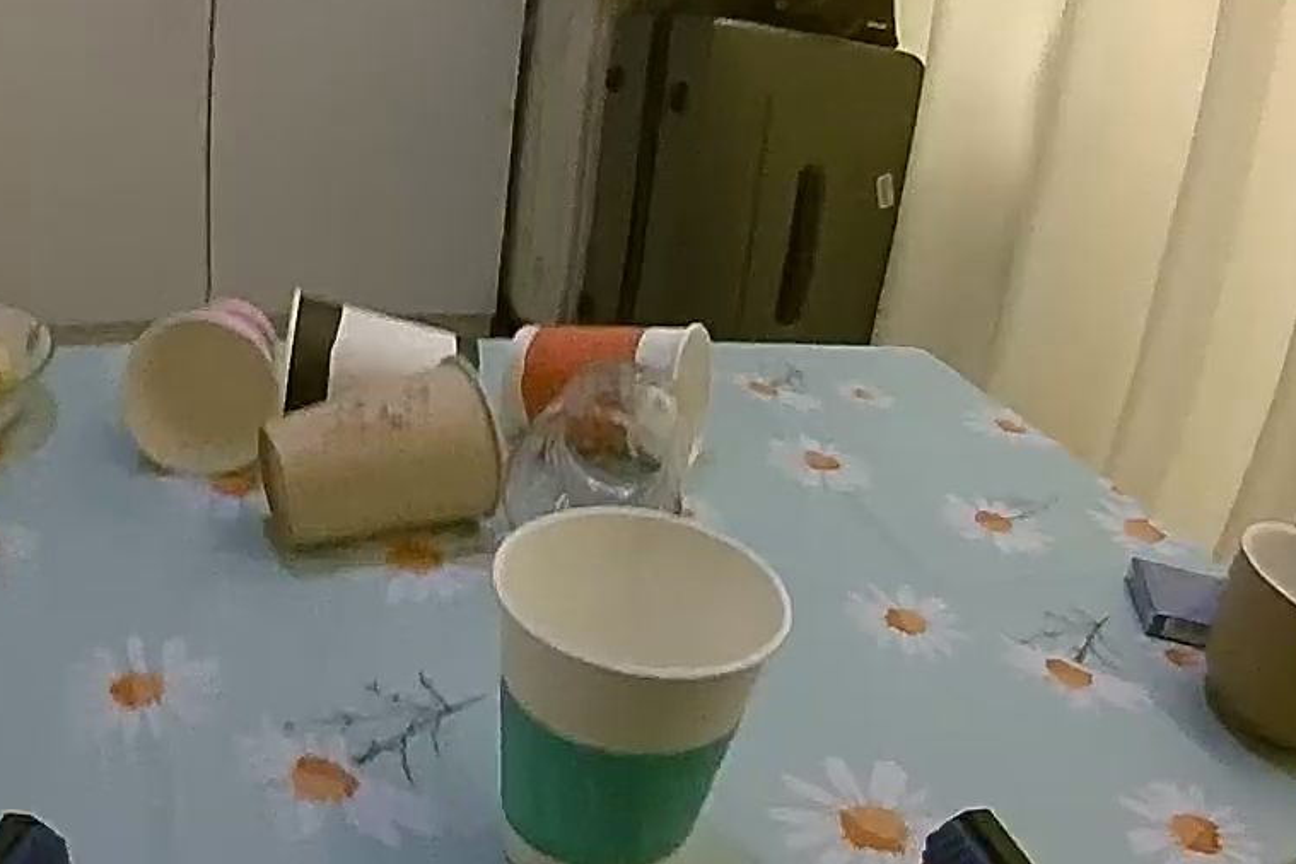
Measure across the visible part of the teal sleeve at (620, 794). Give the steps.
True size ≈ 5.2 cm
Endpoints: (500, 772), (700, 809)
Size in pixels = √((700 - 500)² + (809 - 772)²) = 203 px
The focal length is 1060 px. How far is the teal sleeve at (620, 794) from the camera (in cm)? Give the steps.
Depth = focal length × true size / size in pixels = 1060 × 5.2 / 203 = 27.2 cm
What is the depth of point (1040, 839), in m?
0.310
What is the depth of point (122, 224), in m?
1.573
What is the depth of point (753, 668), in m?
0.237
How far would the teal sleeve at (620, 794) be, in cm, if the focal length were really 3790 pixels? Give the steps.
Depth = focal length × true size / size in pixels = 3790 × 5.2 / 203 = 97.1 cm
